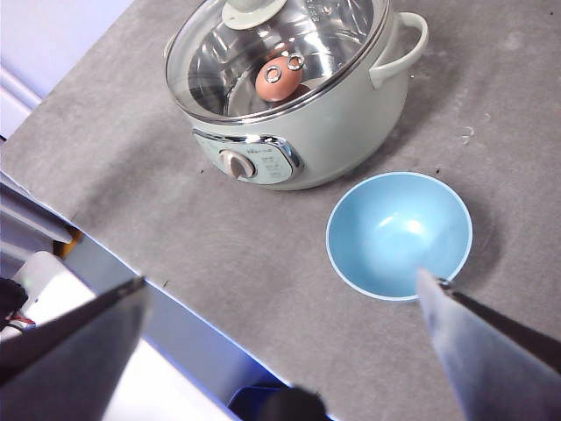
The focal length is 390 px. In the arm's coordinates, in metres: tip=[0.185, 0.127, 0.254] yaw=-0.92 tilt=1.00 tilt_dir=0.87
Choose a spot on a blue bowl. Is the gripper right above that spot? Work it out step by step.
Blue bowl: pixel (400, 223)
Going straight down, the gripper lands at: (379, 398)
Offset right in the image ≈ 0.042 m
Offset up in the image ≈ 0.150 m
Image right, in the arm's axes = (cos(yaw), sin(yaw)) = (cos(-0.92), sin(-0.92)) = (0.606, -0.796)
Image up, in the arm's axes = (-sin(yaw), cos(yaw)) = (0.796, 0.606)
Move = offset right * image right + offset up * image up = 0.042 * (0.606, -0.796) + 0.150 * (0.796, 0.606) = (0.145, 0.057) m
Target = tip + move = (0.185, 0.127) + (0.145, 0.057) = (0.330, 0.184) m
Distance to move = sqrt(0.145^2 + 0.057^2) = 0.156 m
Lined up (within 0.02 m)? 0.156 >= 0.02, so no
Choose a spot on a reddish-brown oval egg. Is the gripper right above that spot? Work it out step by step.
Reddish-brown oval egg: pixel (269, 91)
Going straight down, the gripper lands at: (379, 398)
Offset right in the image ≈ -0.074 m
Offset up in the image ≈ 0.306 m
Image right, in the arm's axes = (cos(yaw), sin(yaw)) = (cos(-0.92), sin(-0.92)) = (0.606, -0.796)
Image up, in the arm's axes = (-sin(yaw), cos(yaw)) = (0.796, 0.606)
Move = offset right * image right + offset up * image up = -0.074 * (0.606, -0.796) + 0.306 * (0.796, 0.606) = (0.199, 0.244) m
Target = tip + move = (0.185, 0.127) + (0.199, 0.244) = (0.384, 0.371) m
Distance to move = sqrt(0.199^2 + 0.244^2) = 0.315 m
Lined up (within 0.02 m)? 0.315 >= 0.02, so no
